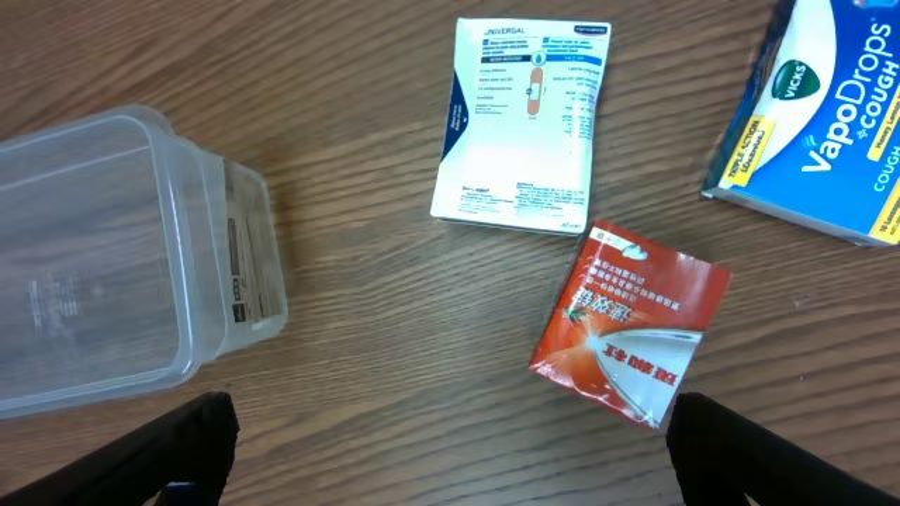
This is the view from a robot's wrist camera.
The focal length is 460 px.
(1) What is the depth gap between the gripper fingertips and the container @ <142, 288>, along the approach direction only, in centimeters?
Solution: Approximately 21.3 centimeters.
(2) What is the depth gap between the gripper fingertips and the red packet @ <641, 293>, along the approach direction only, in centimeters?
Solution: Approximately 12.8 centimeters.
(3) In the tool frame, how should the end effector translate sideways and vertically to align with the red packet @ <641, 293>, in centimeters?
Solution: Right: 9.8 centimeters and down: 4.3 centimeters.
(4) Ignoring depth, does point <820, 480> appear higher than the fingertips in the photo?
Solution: No.
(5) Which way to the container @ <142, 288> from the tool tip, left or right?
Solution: Left.
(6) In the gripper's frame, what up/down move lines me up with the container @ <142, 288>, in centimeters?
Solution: Down: 9.0 centimeters.
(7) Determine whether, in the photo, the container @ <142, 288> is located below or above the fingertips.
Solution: Above.
